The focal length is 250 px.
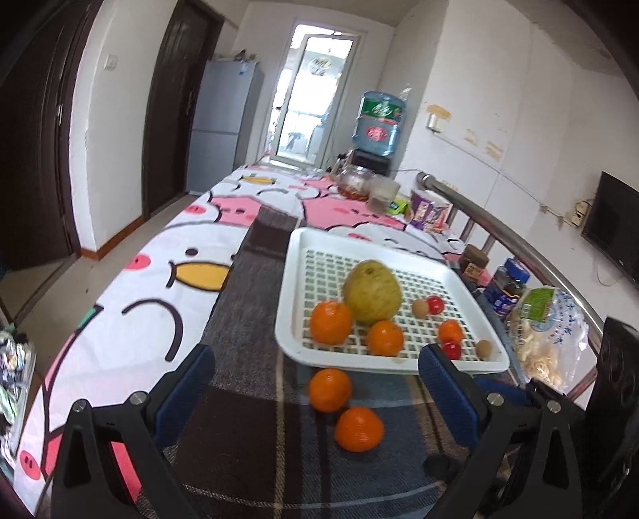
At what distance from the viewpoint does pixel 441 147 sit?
3.608 feet

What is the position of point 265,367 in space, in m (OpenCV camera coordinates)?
(-0.048, 0.087, 0.217)

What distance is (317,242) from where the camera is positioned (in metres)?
0.40

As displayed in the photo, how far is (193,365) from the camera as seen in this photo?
3.42 inches

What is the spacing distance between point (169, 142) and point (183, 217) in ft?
6.46

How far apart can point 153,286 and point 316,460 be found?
26.6 cm

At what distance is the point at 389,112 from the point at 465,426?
4.816 feet

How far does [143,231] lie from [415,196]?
1887 millimetres

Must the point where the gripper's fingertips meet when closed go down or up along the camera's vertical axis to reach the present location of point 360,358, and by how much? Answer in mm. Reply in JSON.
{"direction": "down", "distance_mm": 40}

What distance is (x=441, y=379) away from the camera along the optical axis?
8.4 centimetres

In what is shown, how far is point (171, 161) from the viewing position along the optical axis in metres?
1.85

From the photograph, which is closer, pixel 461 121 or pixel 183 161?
pixel 461 121

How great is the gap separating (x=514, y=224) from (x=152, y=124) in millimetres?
2811

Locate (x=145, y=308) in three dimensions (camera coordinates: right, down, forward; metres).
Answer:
(-0.194, 0.038, 0.230)

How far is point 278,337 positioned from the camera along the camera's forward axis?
8.21 inches

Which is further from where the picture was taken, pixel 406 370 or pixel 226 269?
pixel 226 269

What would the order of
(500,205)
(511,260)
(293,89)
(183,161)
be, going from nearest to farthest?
(511,260)
(500,205)
(183,161)
(293,89)

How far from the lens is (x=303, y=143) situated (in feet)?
9.68

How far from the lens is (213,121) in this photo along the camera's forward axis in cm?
184.6

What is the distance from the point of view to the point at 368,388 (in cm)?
22.3

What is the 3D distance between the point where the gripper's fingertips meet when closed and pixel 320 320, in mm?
102

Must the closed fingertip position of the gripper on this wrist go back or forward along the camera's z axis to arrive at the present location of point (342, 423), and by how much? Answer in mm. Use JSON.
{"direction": "forward", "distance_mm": 31}

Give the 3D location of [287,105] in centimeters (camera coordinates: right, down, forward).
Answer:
(-36.8, -217.3, 259.3)

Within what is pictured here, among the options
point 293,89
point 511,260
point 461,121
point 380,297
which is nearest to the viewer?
point 380,297

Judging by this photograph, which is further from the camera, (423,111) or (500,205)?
(500,205)

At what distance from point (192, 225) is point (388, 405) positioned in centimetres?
41.3

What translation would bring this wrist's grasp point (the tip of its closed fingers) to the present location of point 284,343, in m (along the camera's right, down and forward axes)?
(-0.027, 0.025, 0.075)
